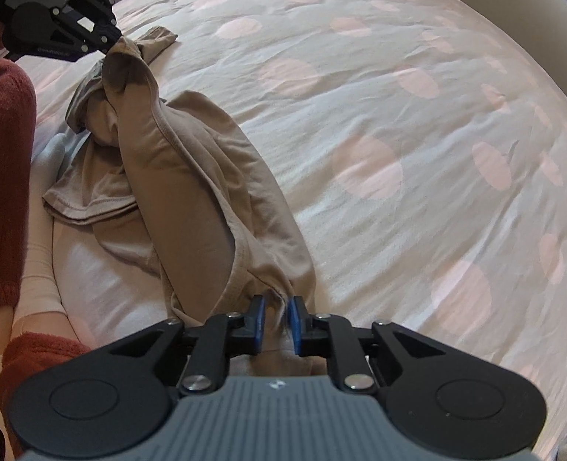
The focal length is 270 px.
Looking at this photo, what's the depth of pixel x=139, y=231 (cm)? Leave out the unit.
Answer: 20.1
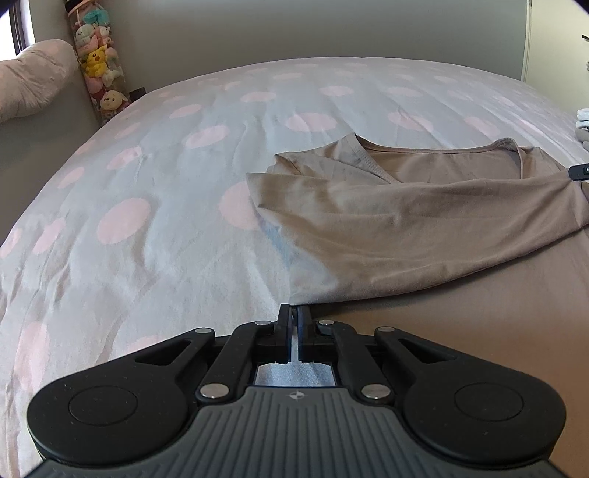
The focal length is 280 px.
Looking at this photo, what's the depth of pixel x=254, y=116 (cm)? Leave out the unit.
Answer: 40.5
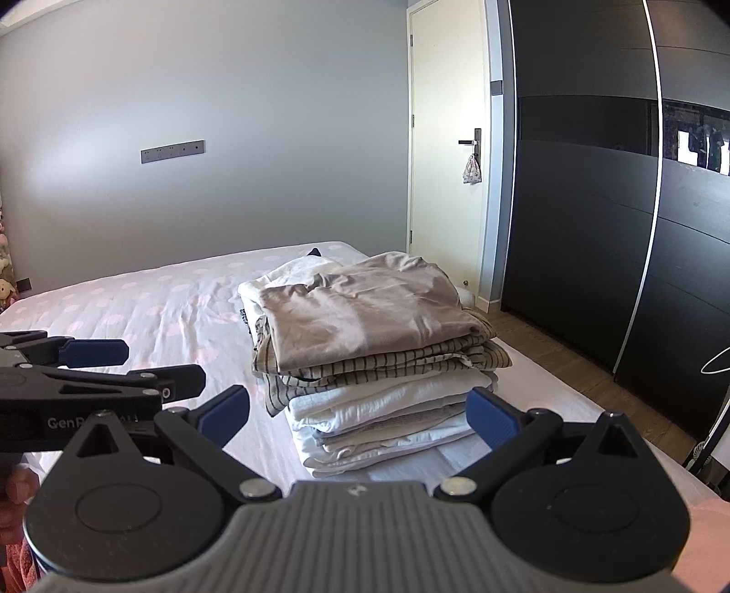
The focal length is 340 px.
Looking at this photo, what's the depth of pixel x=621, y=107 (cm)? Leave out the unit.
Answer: 103.0
